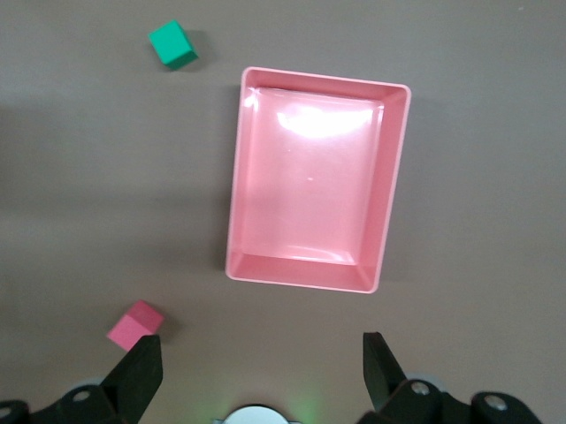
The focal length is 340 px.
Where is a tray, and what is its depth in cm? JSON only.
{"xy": [238, 203], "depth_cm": 57.6}
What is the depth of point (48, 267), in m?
0.650
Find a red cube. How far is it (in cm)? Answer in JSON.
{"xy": [135, 325], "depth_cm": 60.8}
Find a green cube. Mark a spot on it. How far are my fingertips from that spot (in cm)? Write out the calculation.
Where the fingertips would meet: pixel (262, 337), depth: about 16.4 cm
Green cube: pixel (172, 44), depth: about 52.3 cm
Ahead = object depth - fingertip depth = 52.3 - 16.4 = 35.9 cm
Right of the fingertips: about -16.2 cm
Down from the fingertips: about -32.0 cm
Distance = sqrt(ahead^2 + right^2 + down^2) = sqrt(35.9^2 + (-16.2)^2 + (-32.0)^2) = 50.7 cm
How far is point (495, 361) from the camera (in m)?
0.686
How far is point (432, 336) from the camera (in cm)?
67.5
